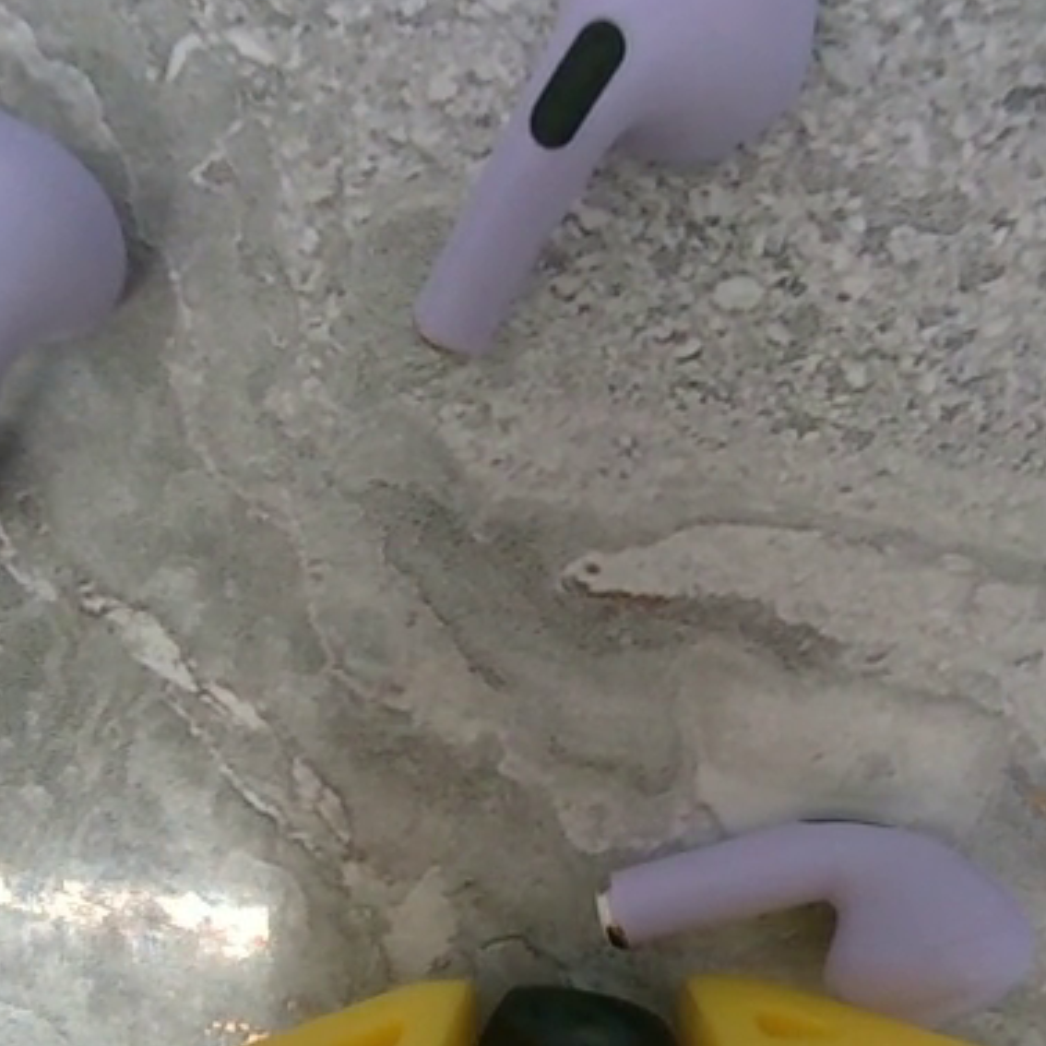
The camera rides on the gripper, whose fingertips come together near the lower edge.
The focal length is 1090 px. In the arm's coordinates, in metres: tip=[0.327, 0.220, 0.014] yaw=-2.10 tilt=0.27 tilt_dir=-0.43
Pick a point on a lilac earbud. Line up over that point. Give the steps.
Lilac earbud: at (679, 53)
Spot straight below the gripper: (581, 1023)
Gap right in the picture ~ 0.008 m
Gap up in the picture ~ 0.074 m
Picture right, in the arm's axes = (cos(yaw), sin(yaw)) = (cos(-2.10), sin(-2.10)) = (-0.505, -0.863)
Picture up, in the arm's axes = (-sin(yaw), cos(yaw)) = (0.863, -0.505)
Move = gap right * picture right + gap up * picture up = 0.008 * (-0.505, -0.863) + 0.074 * (0.863, -0.505) = (0.060, -0.044) m
New position = tip + move = (0.327, 0.220) + (0.060, -0.044) = (0.387, 0.176) m
Length of the move = sqrt(0.060**2 + (-0.044)**2) = 0.074 m
Lined up to begin with (within 0.02 m)? 0.074 >= 0.02, so no
